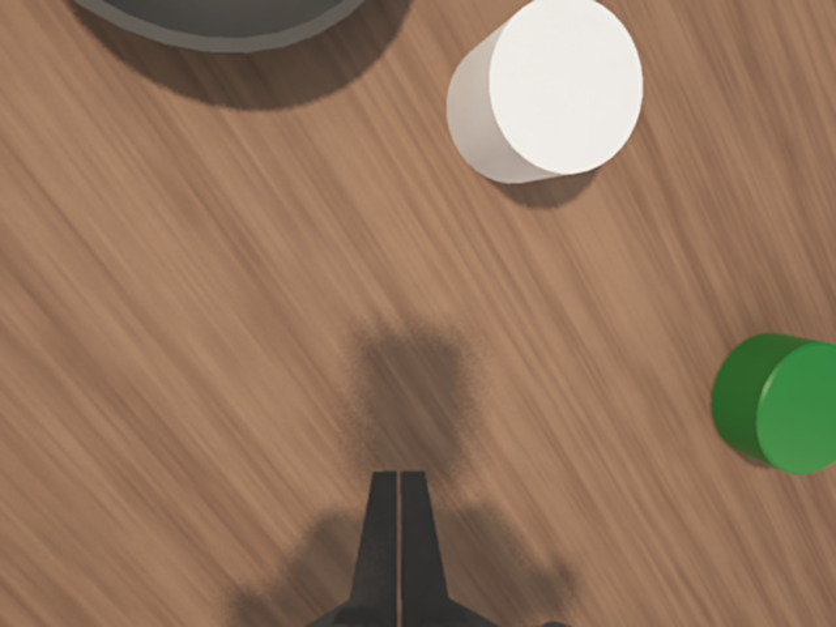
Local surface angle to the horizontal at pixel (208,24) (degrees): 48
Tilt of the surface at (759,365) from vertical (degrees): 0
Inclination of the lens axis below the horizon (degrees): 72
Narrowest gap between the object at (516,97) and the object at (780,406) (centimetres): 9.6
